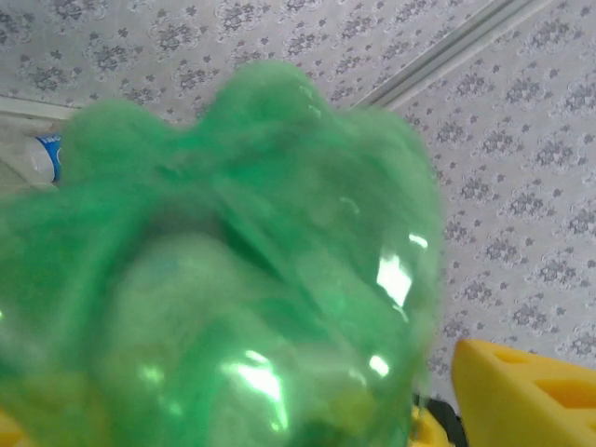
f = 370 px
[request] Which sits in front relative to the camera, pixel column 115, row 16 or pixel column 569, row 51? Return JSON.
[reply] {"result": "pixel column 115, row 16"}
[request] Distance between pixel column 368, row 46 and pixel column 243, row 46 please
In inches, please. Return JSON.
[reply] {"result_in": 8.5}
[request] whats closer to the camera pixel column 440, row 74 or pixel column 274, row 34
Return JSON.
[reply] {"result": "pixel column 274, row 34"}
[request] If you measured straight from pixel column 569, row 51 to pixel column 115, row 16 with a ruler, what would you get in inches? Return JSON.
[reply] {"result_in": 24.8}
[request] Let me check the distance from pixel column 91, row 43 to pixel column 274, row 34. In inches, please. Return JSON.
[reply] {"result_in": 9.3}
[request] How far into the scene is pixel column 368, row 46, counting from the camera in inches? Return JSON.
[reply] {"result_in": 23.8}
